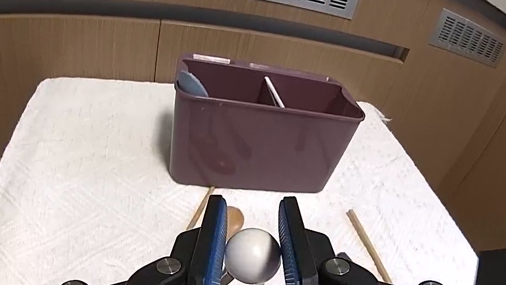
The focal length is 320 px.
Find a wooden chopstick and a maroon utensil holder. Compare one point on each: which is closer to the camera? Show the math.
Wooden chopstick: pixel (351, 215), depth ~ 33.6 cm
Maroon utensil holder: pixel (233, 137), depth ~ 29.2 cm
Compare the depths: 29.2 < 33.6
Closer: maroon utensil holder
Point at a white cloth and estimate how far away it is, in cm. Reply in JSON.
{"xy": [86, 201], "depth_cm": 26.8}
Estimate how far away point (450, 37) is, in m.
0.542
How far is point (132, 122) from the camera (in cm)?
37.8
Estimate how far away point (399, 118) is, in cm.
64.4
